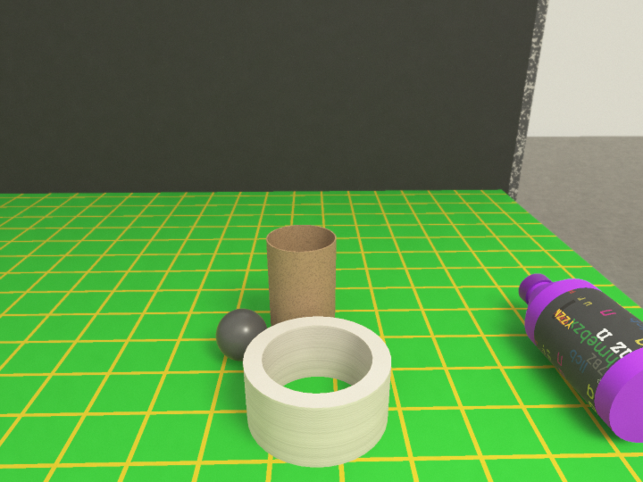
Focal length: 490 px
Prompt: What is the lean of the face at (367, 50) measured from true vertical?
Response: ~0°

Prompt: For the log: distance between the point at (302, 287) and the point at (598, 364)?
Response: ~211 millimetres

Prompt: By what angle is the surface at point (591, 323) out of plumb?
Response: ~57°

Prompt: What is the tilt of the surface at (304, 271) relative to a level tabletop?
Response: ~90°

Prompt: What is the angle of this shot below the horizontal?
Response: ~23°

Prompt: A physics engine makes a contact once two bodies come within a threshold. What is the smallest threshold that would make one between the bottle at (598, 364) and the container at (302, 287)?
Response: ~158 millimetres

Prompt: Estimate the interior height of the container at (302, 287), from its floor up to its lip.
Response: ~97 millimetres

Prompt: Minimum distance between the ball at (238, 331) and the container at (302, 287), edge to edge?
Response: ~5 millimetres

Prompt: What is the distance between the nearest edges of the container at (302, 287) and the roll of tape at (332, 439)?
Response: ~7 millimetres

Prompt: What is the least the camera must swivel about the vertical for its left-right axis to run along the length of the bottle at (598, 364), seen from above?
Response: ~82°

